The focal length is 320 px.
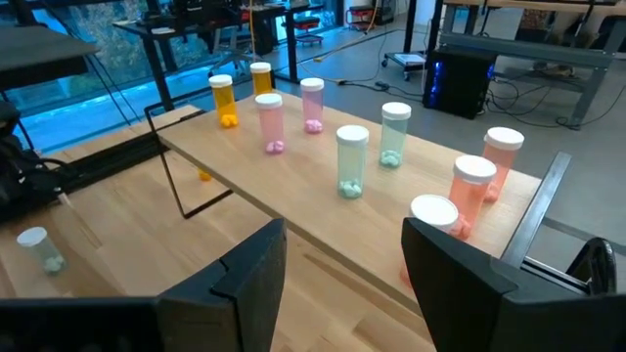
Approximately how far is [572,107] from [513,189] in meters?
3.171

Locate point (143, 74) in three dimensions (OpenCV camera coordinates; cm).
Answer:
(-197.5, -113.1, 352.0)

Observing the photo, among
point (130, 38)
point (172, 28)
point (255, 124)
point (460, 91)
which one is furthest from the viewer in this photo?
point (130, 38)

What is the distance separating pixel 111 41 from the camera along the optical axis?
10.481ft

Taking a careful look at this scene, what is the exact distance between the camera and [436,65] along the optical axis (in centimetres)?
259.0

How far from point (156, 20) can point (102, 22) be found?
1416mm

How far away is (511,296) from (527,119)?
3032 mm

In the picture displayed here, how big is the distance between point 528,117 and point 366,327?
284.5 cm

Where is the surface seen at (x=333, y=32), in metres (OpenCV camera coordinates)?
(0.214, -2.285, 5.047)

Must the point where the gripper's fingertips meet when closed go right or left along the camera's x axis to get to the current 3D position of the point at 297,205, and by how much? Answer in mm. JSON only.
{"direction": "left", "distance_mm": 30}

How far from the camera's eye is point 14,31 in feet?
3.404

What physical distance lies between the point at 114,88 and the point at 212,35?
45.97 inches

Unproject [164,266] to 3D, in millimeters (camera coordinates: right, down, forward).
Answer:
(-205, 120, 416)

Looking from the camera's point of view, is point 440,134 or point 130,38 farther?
point 130,38

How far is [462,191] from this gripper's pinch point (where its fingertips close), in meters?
0.145

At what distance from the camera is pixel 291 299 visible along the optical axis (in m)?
0.372

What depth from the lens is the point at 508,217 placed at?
10.37 inches

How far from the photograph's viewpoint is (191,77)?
3.502 m

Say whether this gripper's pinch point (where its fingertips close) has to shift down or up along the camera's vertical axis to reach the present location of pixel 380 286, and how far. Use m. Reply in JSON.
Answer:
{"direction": "down", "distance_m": 0.059}

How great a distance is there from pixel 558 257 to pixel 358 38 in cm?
414.9

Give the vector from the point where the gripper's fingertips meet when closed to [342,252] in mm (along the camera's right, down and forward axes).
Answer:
(7, 39, 127)

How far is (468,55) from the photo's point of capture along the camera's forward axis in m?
2.409

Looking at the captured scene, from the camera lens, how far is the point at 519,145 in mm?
242

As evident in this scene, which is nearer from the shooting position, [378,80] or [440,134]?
[440,134]

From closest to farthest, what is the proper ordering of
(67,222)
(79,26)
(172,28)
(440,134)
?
(67,222), (172,28), (440,134), (79,26)

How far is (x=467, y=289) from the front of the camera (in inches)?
2.70
